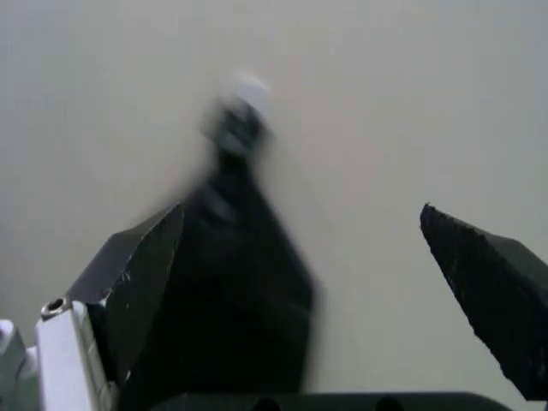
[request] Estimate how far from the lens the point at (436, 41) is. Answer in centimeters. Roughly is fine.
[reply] 32 cm, roughly.
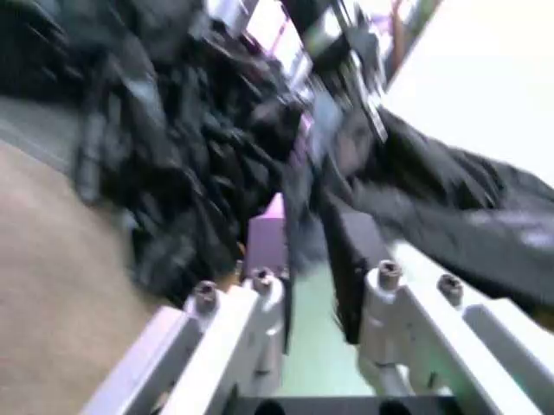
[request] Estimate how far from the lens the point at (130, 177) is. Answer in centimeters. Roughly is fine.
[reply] 61 cm, roughly.
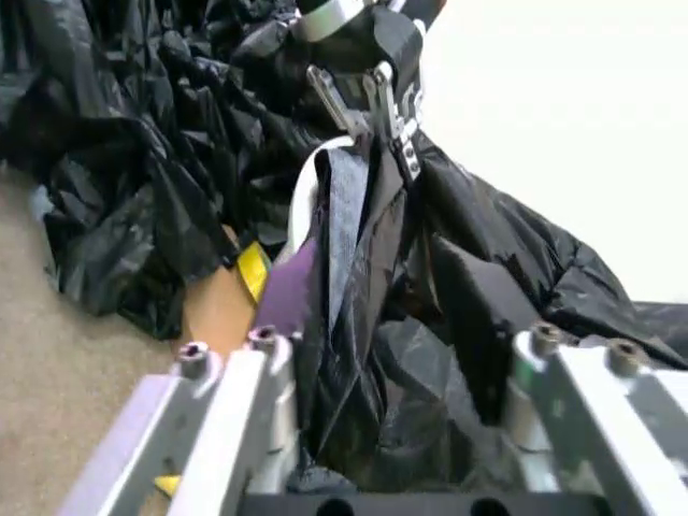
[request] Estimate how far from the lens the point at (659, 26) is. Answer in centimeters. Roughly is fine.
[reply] 41 cm, roughly.
